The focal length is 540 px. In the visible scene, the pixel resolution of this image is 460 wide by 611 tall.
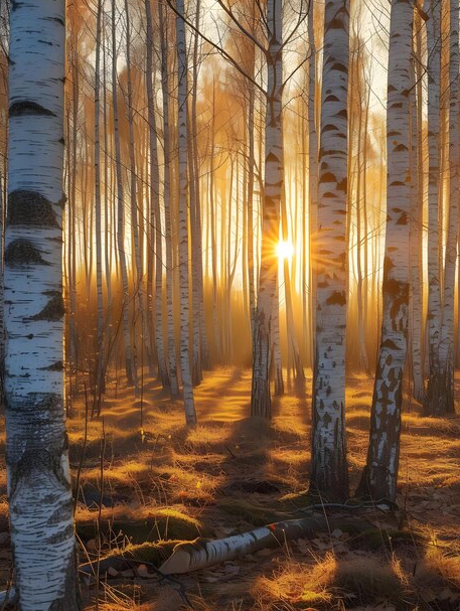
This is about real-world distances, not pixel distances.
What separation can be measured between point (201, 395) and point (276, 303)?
2.89 metres

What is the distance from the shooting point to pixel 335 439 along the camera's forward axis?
16.0ft

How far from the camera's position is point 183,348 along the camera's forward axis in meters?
8.15

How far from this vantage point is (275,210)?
8103 millimetres

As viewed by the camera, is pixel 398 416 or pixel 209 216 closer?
pixel 398 416

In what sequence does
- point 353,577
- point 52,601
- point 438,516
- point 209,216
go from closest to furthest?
point 52,601
point 353,577
point 438,516
point 209,216

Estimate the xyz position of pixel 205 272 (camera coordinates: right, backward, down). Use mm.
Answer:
(-1256, -27938, -1731)

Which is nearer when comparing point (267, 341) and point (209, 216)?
point (267, 341)

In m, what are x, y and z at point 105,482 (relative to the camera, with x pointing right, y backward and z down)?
(-1.11, -4.80, 1.58)

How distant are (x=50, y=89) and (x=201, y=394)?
1124 cm

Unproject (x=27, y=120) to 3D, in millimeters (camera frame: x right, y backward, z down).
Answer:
(-771, -2046, -706)

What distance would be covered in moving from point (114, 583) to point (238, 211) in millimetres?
18999

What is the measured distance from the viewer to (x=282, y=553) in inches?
146

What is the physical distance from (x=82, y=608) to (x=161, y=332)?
37.4 ft

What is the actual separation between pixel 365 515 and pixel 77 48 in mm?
12194

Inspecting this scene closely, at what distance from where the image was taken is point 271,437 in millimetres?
7781

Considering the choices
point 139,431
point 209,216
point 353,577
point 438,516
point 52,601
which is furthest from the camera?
point 209,216

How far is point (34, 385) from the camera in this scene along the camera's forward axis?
2.00 meters

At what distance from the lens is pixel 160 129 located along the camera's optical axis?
16618 millimetres

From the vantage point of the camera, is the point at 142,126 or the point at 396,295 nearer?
the point at 396,295

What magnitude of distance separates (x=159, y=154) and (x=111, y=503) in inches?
745

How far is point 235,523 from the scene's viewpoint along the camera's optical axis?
412cm

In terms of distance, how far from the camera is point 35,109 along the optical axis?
2053mm
